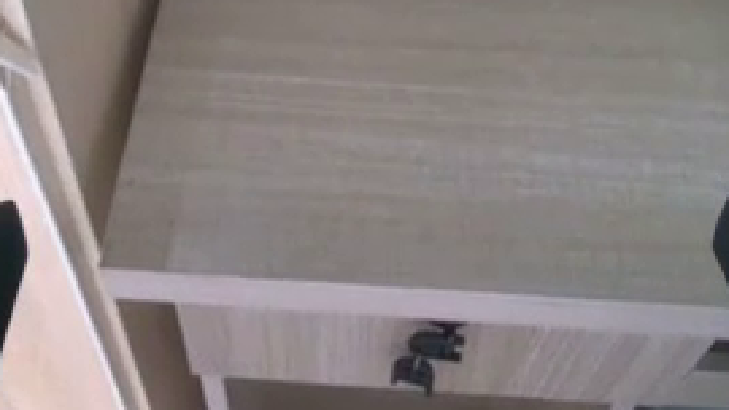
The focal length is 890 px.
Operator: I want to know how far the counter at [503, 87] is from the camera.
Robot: about 50.1 cm
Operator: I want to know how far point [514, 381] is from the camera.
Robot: about 53.4 cm
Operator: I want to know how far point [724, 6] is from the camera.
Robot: about 55.9 cm
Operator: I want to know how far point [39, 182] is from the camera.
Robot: about 40.8 cm
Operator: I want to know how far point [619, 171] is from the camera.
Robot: about 47.3 cm
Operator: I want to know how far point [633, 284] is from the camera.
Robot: about 43.0 cm
